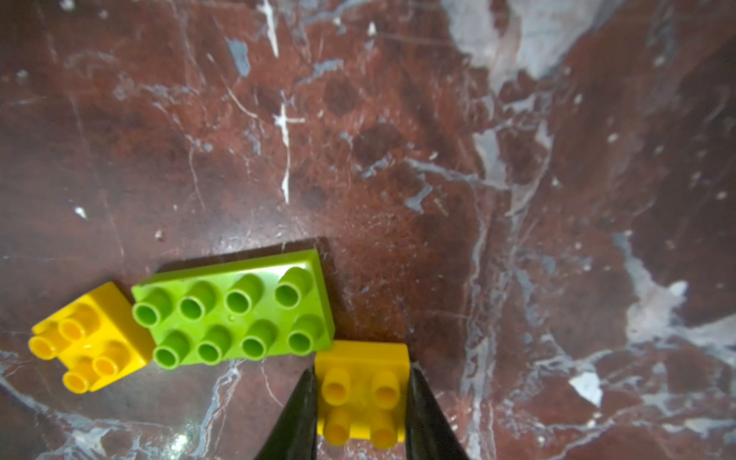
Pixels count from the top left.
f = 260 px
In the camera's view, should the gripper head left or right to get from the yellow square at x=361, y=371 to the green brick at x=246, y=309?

left

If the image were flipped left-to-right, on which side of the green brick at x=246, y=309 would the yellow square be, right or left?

left

